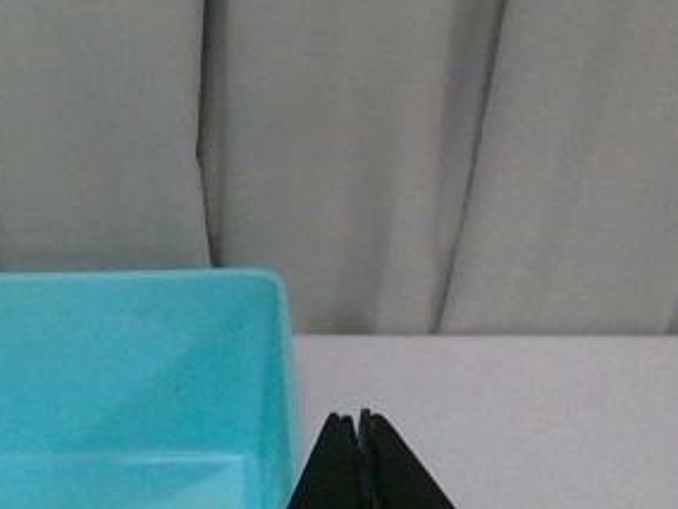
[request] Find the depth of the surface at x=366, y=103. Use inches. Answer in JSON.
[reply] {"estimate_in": 17.6}
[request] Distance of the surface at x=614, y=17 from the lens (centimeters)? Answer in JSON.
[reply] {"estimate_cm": 41.9}
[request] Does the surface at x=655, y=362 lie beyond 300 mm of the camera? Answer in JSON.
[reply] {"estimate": true}
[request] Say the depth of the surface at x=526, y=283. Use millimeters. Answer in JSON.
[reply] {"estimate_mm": 518}
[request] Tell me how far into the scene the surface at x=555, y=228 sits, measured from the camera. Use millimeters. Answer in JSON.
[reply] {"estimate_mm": 493}
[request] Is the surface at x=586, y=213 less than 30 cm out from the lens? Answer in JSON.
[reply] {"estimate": false}
